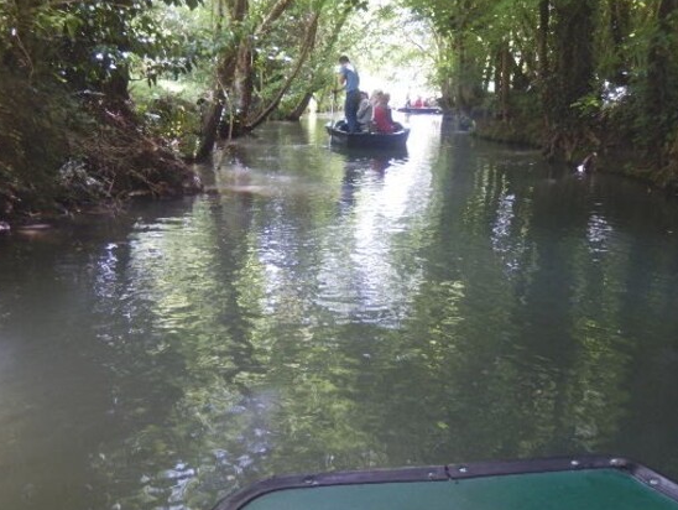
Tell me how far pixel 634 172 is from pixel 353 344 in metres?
10.4

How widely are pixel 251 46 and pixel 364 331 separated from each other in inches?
358

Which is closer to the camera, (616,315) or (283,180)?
(616,315)

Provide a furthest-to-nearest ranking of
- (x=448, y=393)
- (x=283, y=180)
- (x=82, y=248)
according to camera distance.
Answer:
(x=283, y=180)
(x=82, y=248)
(x=448, y=393)

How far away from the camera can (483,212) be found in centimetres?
954

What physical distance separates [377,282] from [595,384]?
2.30m

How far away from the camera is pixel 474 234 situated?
26.3ft

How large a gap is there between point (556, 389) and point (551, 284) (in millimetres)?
2242

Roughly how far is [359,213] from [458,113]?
2521 cm

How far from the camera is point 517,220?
353 inches

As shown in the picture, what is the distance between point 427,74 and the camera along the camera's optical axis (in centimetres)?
4558

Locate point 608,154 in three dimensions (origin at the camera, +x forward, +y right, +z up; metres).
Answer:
(14.45, 5.93, 2.22)

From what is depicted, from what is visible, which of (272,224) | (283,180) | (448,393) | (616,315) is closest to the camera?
(448,393)

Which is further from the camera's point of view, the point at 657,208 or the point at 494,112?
the point at 494,112

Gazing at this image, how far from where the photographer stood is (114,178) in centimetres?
923

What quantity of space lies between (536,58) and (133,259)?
18.2 meters

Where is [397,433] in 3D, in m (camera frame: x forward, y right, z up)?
(3.42, 0.30, -0.93)

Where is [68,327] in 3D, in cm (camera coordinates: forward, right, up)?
(475, -195, -52)

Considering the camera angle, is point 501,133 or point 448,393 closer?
point 448,393

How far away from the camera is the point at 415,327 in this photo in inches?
193

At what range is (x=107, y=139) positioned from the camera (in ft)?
30.0

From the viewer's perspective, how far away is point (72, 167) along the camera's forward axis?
28.0 ft

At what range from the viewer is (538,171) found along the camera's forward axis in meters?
14.6
